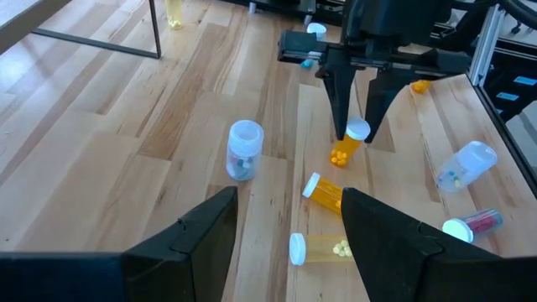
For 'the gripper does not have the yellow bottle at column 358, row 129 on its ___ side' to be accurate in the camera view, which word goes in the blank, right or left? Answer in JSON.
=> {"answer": "left"}
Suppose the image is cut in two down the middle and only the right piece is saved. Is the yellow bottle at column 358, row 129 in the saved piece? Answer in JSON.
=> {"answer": "yes"}
